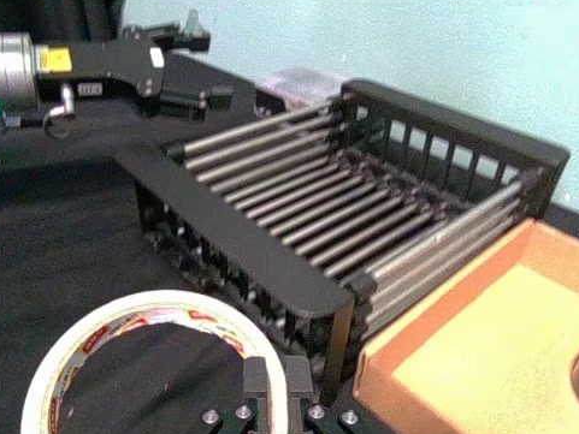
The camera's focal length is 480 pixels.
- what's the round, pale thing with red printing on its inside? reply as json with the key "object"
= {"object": "roll of tape"}
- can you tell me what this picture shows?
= a robot's gripper holds a roll of tape near a black rack with metal bars and an orange box, with another robot arm at the upper left.
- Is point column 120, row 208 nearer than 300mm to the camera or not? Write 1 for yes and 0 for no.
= 0
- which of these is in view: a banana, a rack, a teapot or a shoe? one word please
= rack
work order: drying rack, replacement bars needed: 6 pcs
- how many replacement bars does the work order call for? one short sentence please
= the work order calls for 6 pcs.
